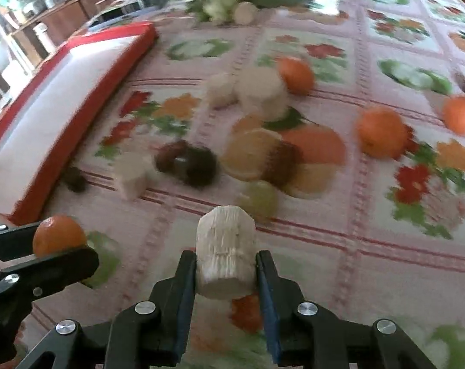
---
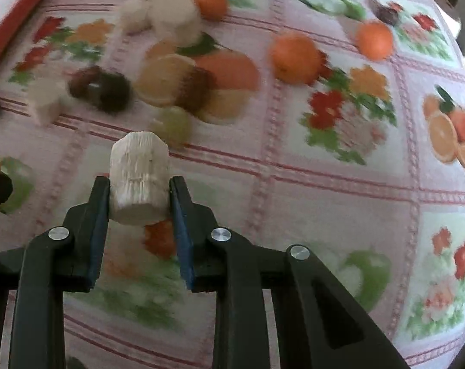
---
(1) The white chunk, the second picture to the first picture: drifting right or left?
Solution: right
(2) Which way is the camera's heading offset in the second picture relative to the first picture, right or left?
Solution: right
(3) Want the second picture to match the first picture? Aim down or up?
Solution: up
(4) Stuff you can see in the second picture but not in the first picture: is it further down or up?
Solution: down
